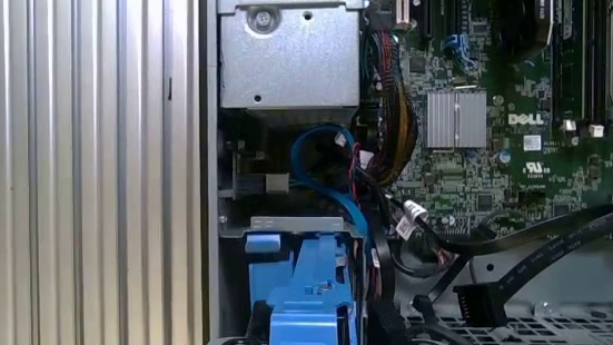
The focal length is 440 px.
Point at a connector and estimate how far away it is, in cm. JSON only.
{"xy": [481, 299], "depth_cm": 14.5}
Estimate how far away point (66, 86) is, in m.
0.371
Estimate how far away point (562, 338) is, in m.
0.298
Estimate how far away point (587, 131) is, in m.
0.315
